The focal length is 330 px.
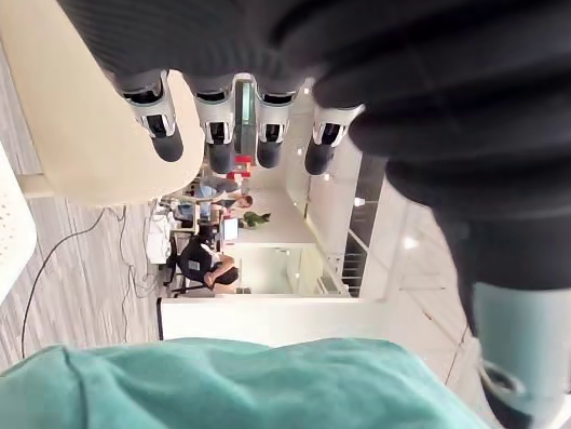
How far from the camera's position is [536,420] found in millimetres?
85

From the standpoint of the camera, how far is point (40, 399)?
0.300ft

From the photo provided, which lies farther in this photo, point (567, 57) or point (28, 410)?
point (28, 410)

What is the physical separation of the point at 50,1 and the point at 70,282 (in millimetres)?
1226

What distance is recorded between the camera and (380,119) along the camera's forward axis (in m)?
0.07

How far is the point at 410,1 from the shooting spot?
0.152ft

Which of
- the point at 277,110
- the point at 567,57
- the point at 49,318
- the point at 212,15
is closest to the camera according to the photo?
the point at 567,57

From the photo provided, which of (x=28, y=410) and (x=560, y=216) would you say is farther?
(x=28, y=410)

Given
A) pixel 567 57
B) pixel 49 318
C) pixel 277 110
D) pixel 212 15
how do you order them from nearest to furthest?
pixel 567 57
pixel 212 15
pixel 277 110
pixel 49 318

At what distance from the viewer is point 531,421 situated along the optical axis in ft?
0.28

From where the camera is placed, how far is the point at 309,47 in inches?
2.38

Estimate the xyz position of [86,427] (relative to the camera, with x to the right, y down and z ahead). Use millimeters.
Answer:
(-54, 57, 87)

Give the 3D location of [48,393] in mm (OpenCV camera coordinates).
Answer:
(-68, 52, 92)

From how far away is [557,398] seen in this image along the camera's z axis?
0.08 m

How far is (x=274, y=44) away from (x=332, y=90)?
0.048ft

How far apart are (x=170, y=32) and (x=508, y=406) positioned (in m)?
0.13

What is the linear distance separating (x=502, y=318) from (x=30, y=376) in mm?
131

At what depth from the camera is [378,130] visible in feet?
0.22

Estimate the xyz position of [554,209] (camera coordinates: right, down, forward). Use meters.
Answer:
(0.044, -0.001, 0.055)

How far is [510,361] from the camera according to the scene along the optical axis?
0.08m

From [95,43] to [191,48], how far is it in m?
0.03

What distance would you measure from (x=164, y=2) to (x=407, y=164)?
59 mm

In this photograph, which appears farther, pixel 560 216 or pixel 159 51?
pixel 159 51
